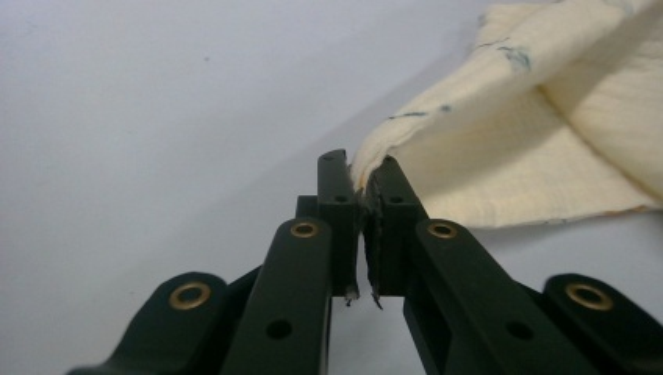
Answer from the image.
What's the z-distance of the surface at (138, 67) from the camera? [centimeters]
18.3 centimeters
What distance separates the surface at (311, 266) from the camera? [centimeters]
6.7 centimeters
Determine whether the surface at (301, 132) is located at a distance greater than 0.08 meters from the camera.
Yes
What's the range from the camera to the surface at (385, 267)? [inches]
3.4 inches
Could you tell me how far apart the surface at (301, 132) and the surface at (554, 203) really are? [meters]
0.125 meters
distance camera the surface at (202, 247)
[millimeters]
136 millimeters
